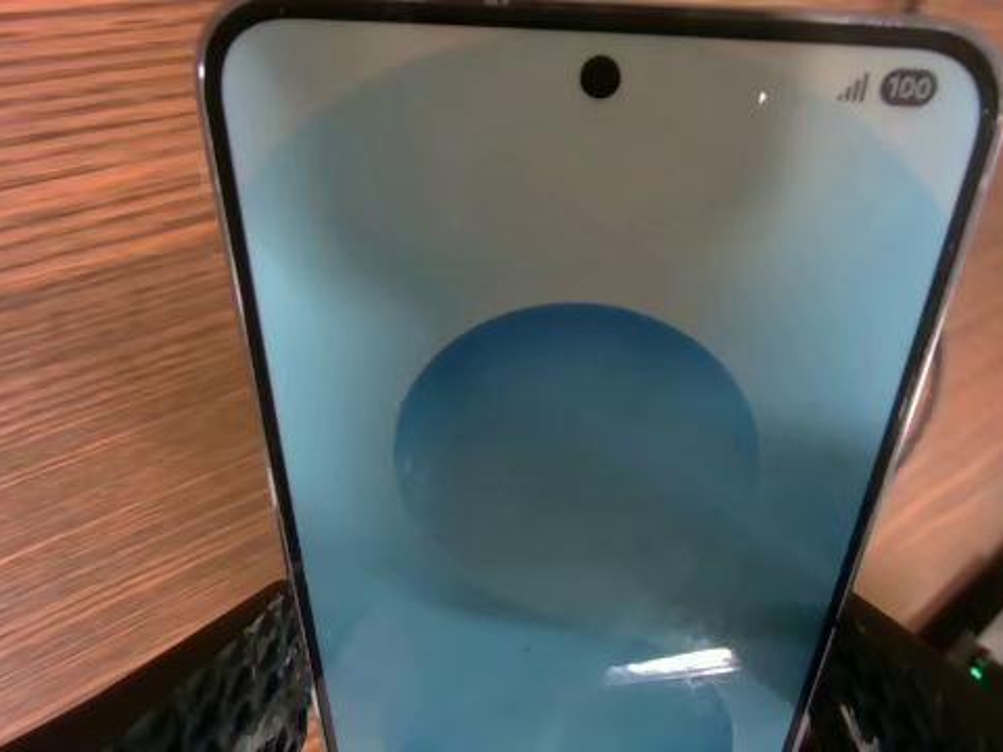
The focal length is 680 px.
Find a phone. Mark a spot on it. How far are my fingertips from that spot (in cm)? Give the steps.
Where the fingertips would meet: at (558, 618), depth ≈ 9.5 cm
Phone: at (598, 218), depth ≈ 6.3 cm
Forward = object depth - fingertip depth = 6.3 - 9.5 = -3.2 cm
Right of the fingertips ≈ 0.4 cm
Down from the fingertips ≈ -4.9 cm
Straight-line distance = sqrt(forward^2 + right^2 + down^2) = sqrt((-3.2)^2 + 0.4^2 + (-4.9)^2) = 5.9 cm
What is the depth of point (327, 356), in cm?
6.9
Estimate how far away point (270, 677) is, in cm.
8.4
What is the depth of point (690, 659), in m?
0.086
